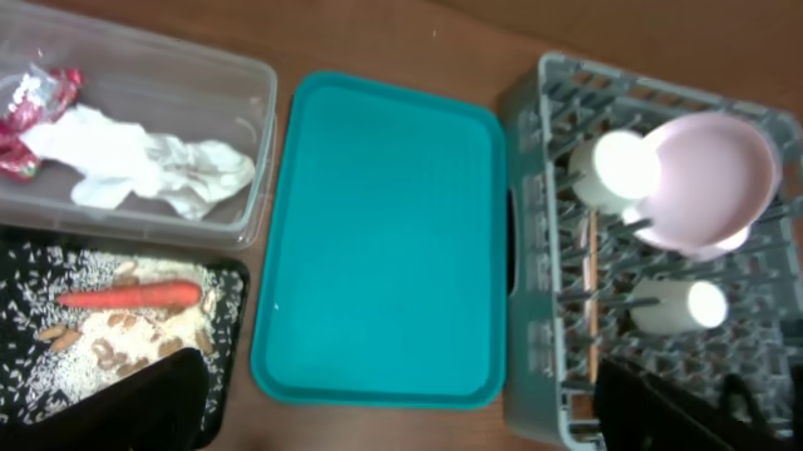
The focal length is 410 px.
Under 94 centimeters from my fingertips to the carrot?
[A] Yes
[B] No
[A]
Under 62 centimeters from my fingertips to the napkins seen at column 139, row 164?
[A] No
[B] Yes
[B]
Under 30 centimeters from my fingertips to the black tray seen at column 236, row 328?
[A] No
[B] Yes
[A]
